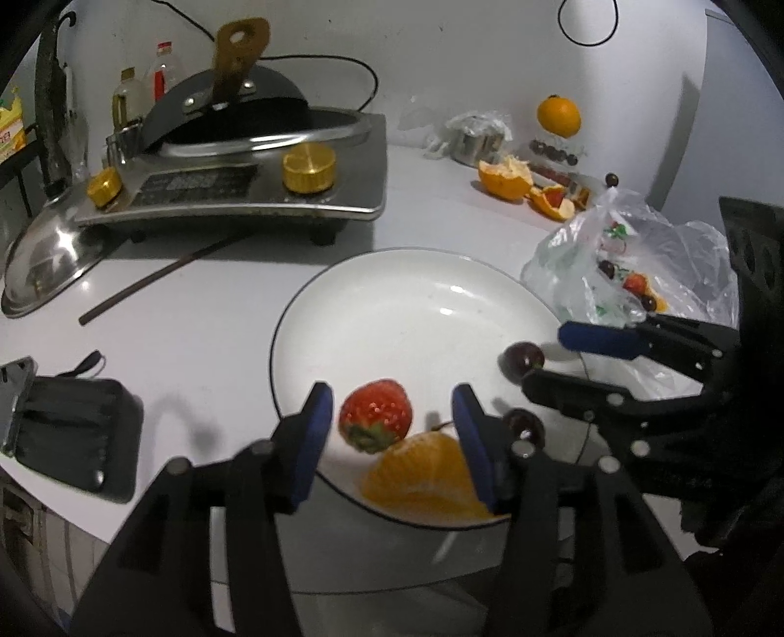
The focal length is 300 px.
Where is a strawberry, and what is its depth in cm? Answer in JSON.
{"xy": [374, 414], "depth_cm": 12.0}
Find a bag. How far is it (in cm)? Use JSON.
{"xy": [632, 274], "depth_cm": 28.7}
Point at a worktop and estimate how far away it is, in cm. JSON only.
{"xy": [195, 319], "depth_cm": 18.7}
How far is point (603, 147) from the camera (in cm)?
58.9
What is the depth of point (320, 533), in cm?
11.0
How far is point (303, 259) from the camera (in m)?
0.251
